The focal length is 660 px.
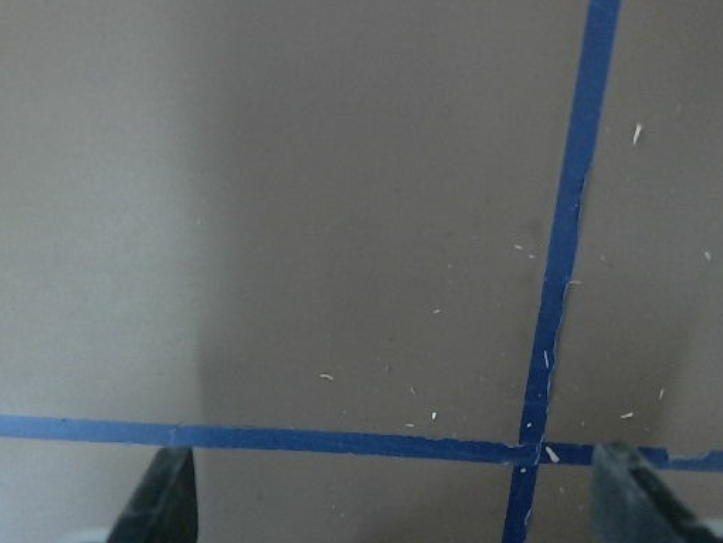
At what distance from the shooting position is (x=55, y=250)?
9.40 inches

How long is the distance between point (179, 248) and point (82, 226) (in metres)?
0.04

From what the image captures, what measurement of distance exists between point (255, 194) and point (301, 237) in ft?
0.07

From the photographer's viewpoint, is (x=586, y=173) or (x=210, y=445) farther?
(x=210, y=445)

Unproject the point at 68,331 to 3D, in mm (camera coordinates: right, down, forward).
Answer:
(-111, 23, 249)

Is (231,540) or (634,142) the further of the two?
(231,540)

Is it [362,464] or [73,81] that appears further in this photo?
[362,464]

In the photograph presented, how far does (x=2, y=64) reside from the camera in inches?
8.64

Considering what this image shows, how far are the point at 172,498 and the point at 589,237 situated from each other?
0.556ft

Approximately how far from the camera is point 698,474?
0.26 meters

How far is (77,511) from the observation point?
0.27 m

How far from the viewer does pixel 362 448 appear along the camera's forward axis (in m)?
0.26

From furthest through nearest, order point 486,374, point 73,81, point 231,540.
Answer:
point 231,540, point 486,374, point 73,81

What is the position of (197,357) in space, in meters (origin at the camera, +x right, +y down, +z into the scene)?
(-0.063, 0.033, 0.251)

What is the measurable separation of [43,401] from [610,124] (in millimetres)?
234

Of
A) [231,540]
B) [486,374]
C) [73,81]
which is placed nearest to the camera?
[73,81]

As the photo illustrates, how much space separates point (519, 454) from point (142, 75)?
198 mm

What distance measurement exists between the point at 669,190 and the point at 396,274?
0.320 feet

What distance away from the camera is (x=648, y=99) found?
0.22m

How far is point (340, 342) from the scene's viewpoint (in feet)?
0.82

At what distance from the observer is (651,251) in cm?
23.6

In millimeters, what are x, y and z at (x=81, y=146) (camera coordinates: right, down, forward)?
(-96, -43, 227)

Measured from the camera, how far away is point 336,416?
0.26 metres
